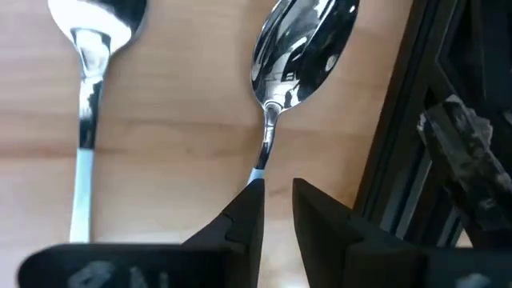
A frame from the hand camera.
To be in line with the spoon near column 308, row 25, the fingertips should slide 0.8 cm to the right.
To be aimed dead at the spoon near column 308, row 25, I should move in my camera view up.
